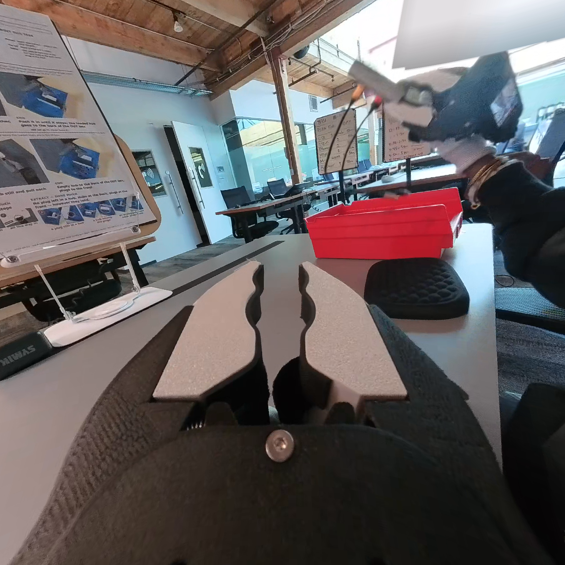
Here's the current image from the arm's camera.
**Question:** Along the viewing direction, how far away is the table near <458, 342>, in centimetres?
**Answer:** approx. 24.4 centimetres

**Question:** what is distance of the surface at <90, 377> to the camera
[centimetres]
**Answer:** approx. 31.6 centimetres

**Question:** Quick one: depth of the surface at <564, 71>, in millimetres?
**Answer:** approx. 3756 millimetres

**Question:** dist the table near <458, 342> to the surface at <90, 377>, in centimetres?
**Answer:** approx. 44.8 centimetres

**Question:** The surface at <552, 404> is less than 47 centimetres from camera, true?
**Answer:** yes

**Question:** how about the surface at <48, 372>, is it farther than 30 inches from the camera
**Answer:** no

